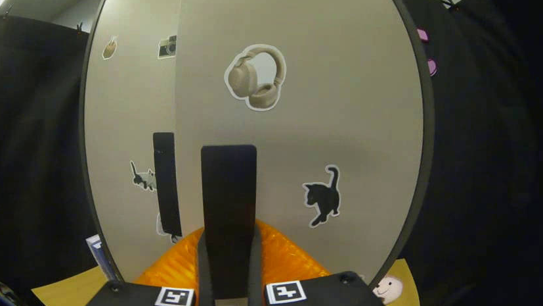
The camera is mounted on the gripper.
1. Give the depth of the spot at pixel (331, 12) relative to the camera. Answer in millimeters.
The estimated depth of the spot at pixel (331, 12) from the camera is 132 mm.
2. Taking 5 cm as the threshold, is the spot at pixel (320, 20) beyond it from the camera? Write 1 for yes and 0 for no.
1
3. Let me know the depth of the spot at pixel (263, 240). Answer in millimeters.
From the lens, the spot at pixel (263, 240) is about 120 mm away.
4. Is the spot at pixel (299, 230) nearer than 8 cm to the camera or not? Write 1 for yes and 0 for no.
0
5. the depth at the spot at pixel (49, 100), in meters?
The distance between the lens and the spot at pixel (49, 100) is 0.466 m.
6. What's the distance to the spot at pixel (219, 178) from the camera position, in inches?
The camera is separated from the spot at pixel (219, 178) by 4.6 in.
